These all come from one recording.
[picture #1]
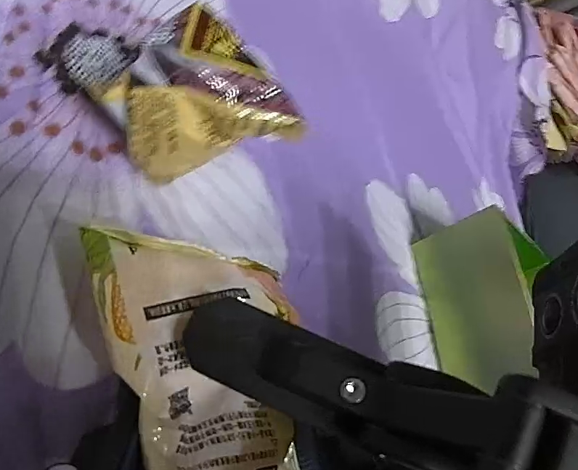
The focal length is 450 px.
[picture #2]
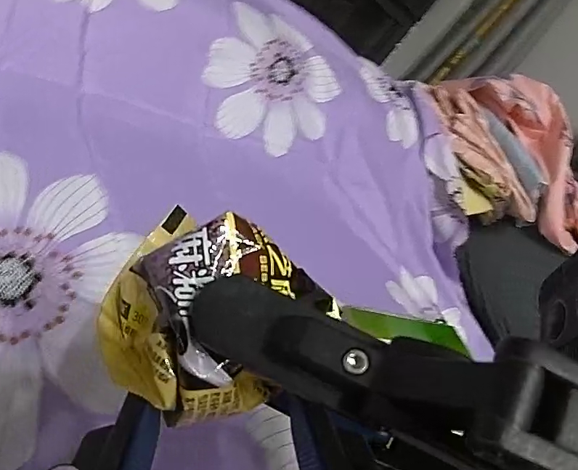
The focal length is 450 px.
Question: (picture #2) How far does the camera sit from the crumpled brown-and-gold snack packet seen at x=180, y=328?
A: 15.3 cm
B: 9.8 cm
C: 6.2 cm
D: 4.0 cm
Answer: B

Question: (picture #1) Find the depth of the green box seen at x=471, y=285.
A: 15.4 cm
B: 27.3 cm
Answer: B

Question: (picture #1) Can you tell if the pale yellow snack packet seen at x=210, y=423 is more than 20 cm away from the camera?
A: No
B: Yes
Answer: A

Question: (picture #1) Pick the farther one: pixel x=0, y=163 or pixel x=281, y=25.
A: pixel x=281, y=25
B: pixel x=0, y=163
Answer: A

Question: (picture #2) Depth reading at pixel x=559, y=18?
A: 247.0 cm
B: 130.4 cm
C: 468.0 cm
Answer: B

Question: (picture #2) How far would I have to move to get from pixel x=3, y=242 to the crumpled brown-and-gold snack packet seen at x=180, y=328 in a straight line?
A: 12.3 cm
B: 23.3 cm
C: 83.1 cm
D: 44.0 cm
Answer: B

